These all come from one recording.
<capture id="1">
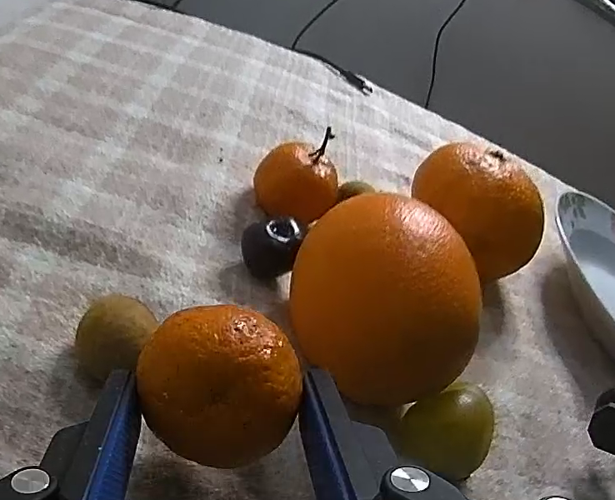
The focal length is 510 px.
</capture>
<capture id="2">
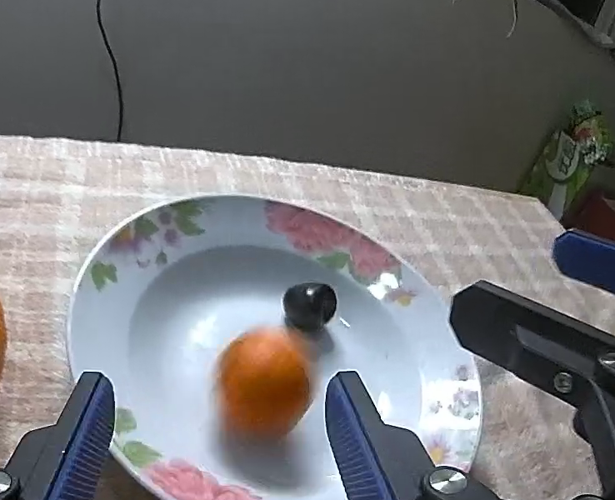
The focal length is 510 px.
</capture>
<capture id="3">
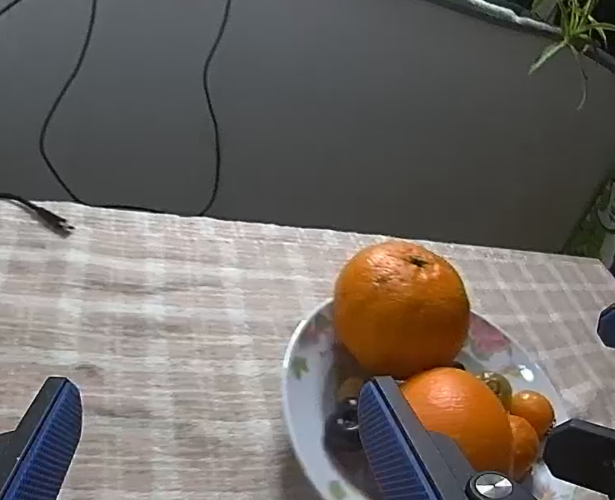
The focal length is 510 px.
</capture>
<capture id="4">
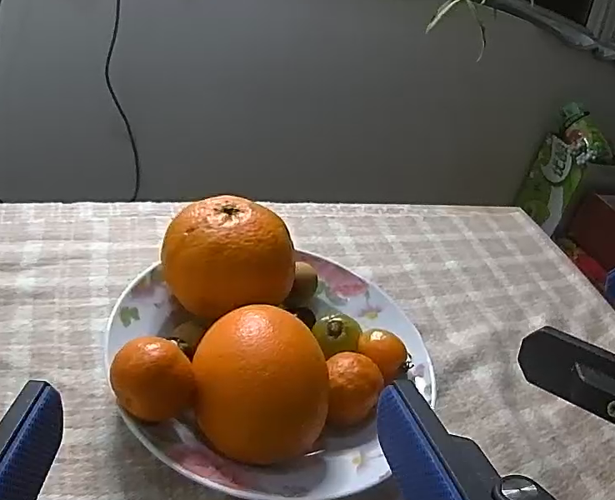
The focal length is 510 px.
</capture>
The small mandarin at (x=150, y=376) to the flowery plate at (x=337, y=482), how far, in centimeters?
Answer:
The distance is about 9.7 centimetres.
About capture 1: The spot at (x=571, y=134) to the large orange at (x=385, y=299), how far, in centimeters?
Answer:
Roughly 71.4 centimetres.
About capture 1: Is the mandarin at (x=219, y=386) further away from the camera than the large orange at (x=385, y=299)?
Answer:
no
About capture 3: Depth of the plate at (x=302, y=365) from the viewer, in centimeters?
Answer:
Approximately 24.6 centimetres.
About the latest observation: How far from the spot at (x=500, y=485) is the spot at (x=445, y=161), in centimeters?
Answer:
Roughly 83.5 centimetres.
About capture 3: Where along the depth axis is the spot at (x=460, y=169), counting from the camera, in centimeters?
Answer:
It's 76.3 centimetres away.
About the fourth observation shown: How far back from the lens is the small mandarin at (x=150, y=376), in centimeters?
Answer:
19.8 centimetres or so.
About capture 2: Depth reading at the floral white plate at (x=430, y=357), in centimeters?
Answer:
Somewhere near 23.7 centimetres.
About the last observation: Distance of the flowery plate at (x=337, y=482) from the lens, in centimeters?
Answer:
Roughly 21.6 centimetres from the viewpoint.
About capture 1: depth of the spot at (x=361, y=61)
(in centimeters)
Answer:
It's 65.0 centimetres away.
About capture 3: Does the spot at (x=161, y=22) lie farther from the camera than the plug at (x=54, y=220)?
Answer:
yes
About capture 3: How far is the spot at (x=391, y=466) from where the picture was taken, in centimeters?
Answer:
It's roughly 9.9 centimetres from the lens.
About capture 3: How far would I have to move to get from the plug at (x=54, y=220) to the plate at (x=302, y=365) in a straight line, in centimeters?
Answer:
Best guess: 18.8 centimetres.
